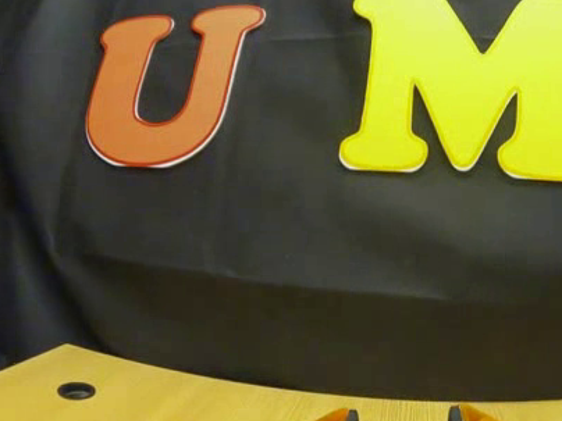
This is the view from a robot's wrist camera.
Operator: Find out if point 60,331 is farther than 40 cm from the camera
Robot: yes
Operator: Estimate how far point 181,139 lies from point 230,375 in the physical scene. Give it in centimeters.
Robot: Between point 230,375 and point 181,139, the distance is 35.3 cm.
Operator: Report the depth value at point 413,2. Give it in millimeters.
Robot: The distance between the lens and point 413,2 is 499 mm.
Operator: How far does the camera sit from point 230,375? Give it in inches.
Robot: The distance between the lens and point 230,375 is 21.3 in.
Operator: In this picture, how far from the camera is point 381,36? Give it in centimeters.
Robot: The range from the camera to point 381,36 is 50.8 cm.
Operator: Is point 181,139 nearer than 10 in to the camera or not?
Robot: no
